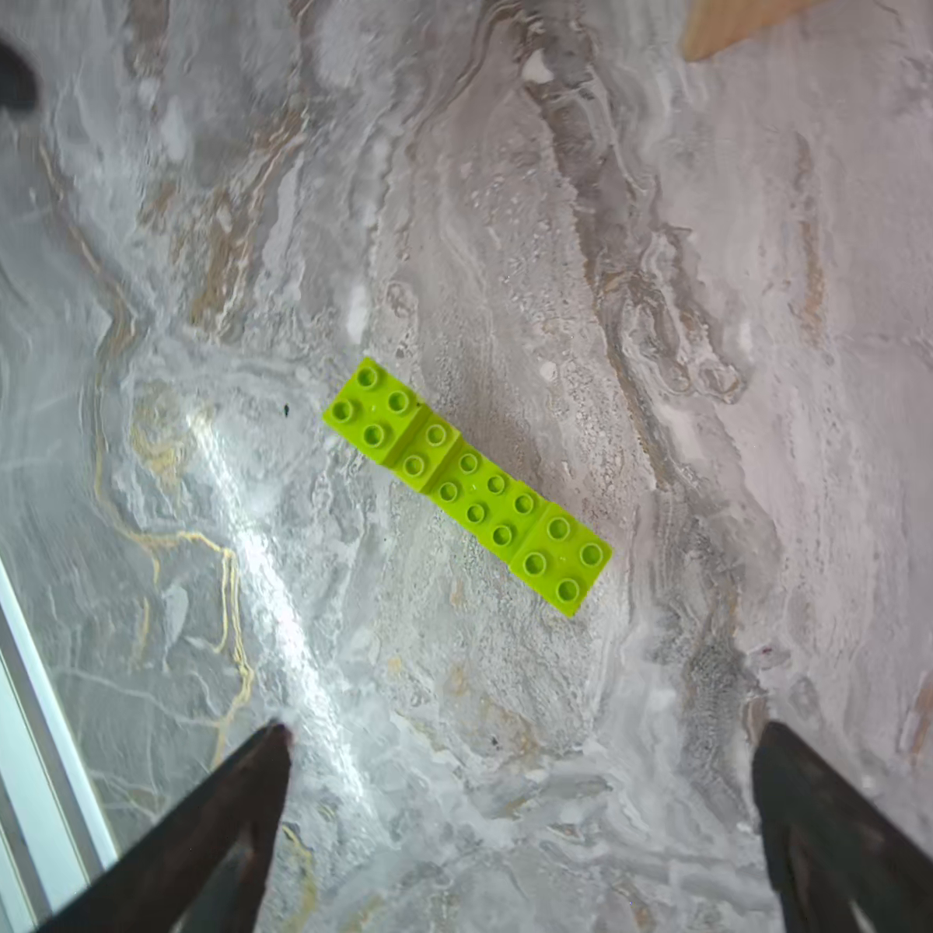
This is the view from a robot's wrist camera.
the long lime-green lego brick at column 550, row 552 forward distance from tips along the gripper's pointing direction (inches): 4.4
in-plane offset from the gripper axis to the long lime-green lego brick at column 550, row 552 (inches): 0.6 to the right, 1.5 down
